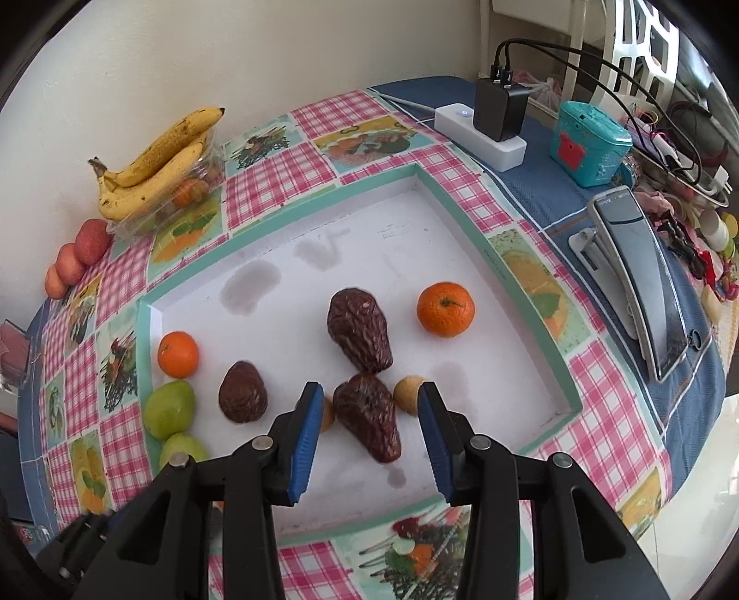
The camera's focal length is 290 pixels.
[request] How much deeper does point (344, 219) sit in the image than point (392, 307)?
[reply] around 38 millimeters
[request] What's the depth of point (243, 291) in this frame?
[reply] around 223 millimeters
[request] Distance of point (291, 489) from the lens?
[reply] around 64 millimeters
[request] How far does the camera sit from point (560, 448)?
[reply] around 143 millimeters
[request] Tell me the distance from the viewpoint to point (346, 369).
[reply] around 185 millimeters
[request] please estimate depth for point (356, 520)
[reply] around 143 millimeters
